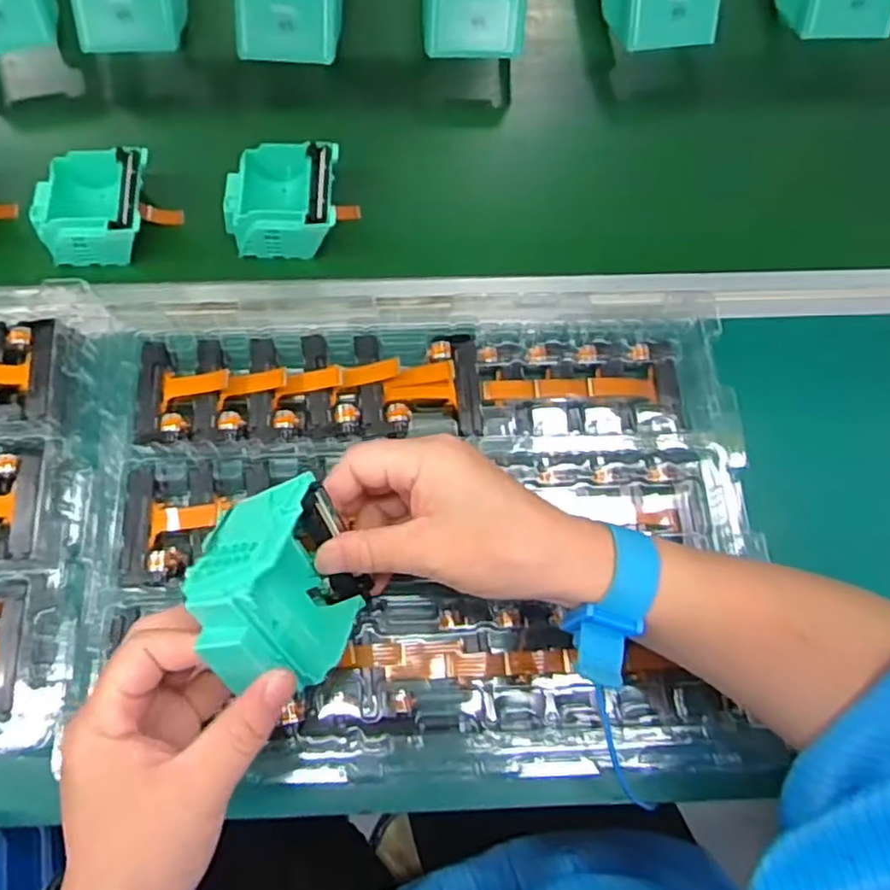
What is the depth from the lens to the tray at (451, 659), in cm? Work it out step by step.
Opposite edges: (113, 556), (766, 556)
Physical span parallel to the image plane: about 38.5 cm
Span in pixels = 766 - 113 = 653 px
Focal length: about 680 px
Depth = focal length * physical span / span in pixels = 680 * 38.5 / 653 = 40.1 cm
